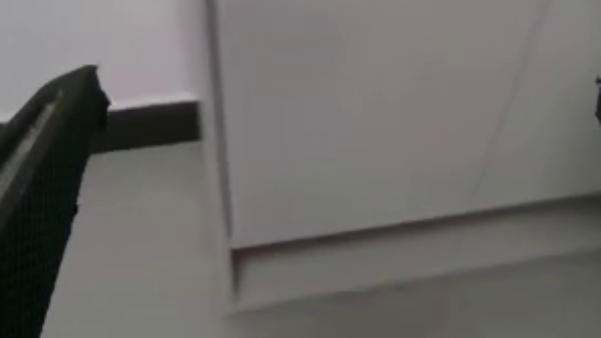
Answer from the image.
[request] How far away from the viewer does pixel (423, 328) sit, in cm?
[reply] About 66.1 cm from the camera.
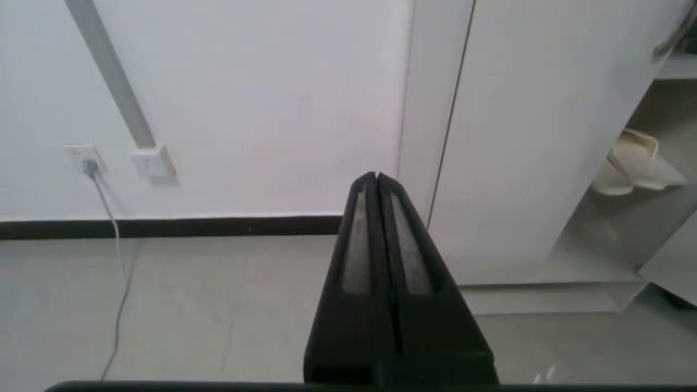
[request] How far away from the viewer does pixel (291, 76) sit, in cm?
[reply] About 60.5 cm from the camera.
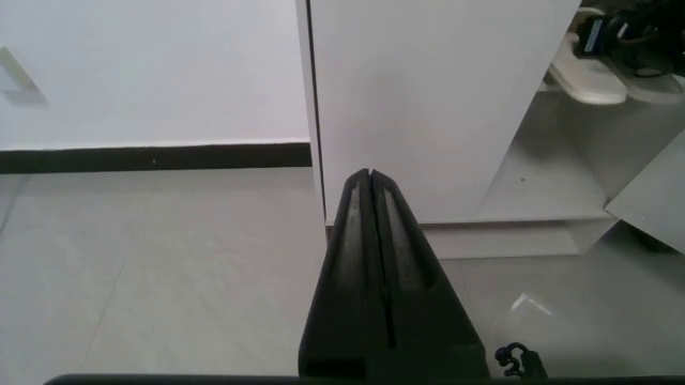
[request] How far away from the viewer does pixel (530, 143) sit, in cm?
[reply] About 56.4 cm from the camera.
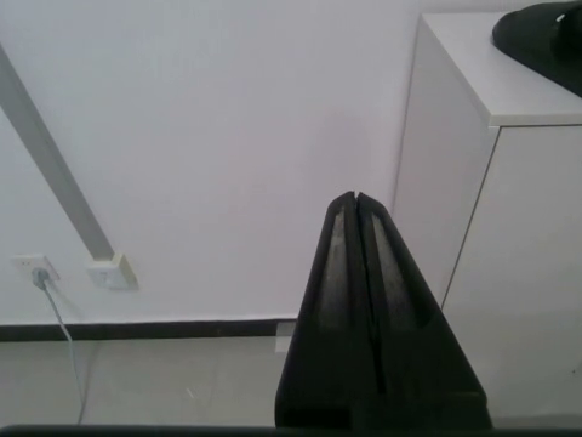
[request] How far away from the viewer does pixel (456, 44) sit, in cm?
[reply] About 34.2 cm from the camera.
